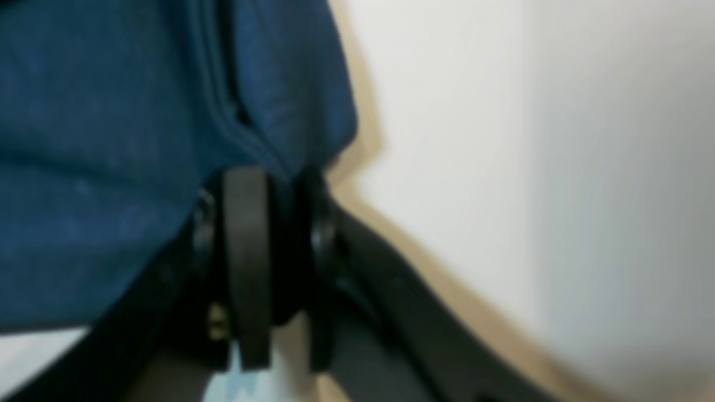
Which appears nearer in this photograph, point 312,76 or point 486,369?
point 486,369

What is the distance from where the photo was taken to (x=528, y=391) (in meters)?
0.063

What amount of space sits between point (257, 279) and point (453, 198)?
56mm

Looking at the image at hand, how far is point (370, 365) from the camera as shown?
3.10 inches

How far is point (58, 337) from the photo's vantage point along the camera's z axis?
0.096 meters

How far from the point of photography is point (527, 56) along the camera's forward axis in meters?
0.128

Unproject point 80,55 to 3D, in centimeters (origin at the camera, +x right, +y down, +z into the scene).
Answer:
(-6.3, -3.3, 10.3)

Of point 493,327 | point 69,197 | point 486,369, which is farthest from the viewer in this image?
point 493,327

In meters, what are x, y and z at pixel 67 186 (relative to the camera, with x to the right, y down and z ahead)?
(-0.065, -0.004, 0.099)

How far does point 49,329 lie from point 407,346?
81mm

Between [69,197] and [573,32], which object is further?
[573,32]

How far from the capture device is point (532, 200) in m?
0.129

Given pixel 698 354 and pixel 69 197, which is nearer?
pixel 69 197

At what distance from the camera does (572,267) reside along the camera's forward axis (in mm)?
132

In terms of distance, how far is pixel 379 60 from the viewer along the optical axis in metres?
0.118

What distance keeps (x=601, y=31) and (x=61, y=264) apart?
0.143m

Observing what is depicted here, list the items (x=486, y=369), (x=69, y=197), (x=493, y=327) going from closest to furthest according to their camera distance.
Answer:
(x=486, y=369) → (x=69, y=197) → (x=493, y=327)

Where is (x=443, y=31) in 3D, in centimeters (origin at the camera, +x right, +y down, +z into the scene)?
(2.0, -4.0, 12.2)

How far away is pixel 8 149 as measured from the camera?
9.8 cm

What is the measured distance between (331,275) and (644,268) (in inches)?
3.75

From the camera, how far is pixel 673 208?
14.1 cm

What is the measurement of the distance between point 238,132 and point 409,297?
0.052m

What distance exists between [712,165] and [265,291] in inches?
4.96
